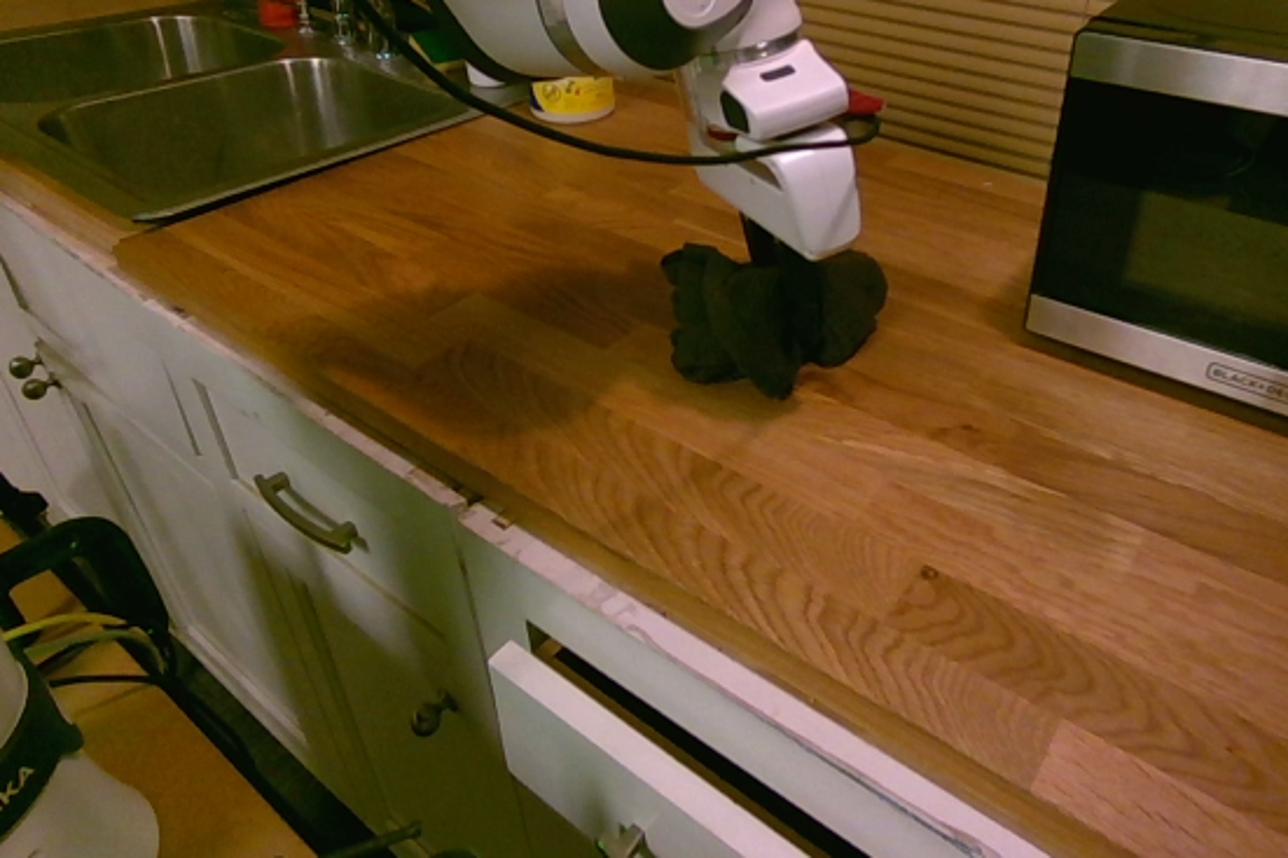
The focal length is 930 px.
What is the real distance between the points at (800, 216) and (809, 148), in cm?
3.9
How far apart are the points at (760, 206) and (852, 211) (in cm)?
8.0
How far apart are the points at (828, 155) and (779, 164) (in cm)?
2.9
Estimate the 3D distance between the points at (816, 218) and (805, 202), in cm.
1.3
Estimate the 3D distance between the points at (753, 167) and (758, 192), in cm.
1.7
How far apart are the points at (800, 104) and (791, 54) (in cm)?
5.1
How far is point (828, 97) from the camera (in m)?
0.530
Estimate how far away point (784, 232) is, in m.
0.581
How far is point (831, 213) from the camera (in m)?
0.541
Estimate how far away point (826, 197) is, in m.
0.537
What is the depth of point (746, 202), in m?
0.630
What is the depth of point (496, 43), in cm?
52.1
